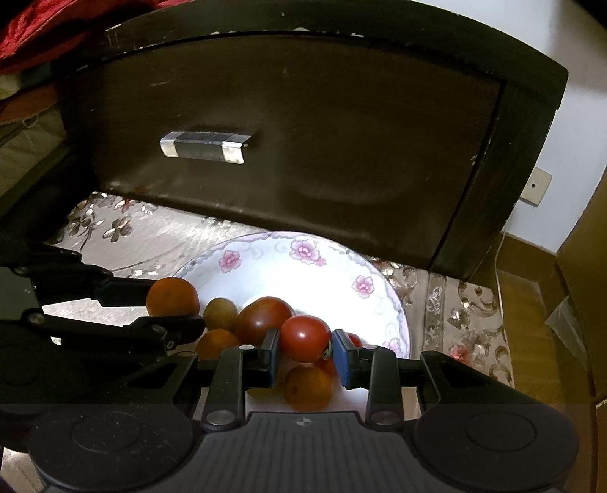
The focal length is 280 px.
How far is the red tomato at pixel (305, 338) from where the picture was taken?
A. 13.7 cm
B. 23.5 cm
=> A
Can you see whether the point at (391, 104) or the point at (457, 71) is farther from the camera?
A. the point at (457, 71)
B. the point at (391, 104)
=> B
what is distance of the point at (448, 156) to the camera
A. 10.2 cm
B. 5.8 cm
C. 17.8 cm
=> C
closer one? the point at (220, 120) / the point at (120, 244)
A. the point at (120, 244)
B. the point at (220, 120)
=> B
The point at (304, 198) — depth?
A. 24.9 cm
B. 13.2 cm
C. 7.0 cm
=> A
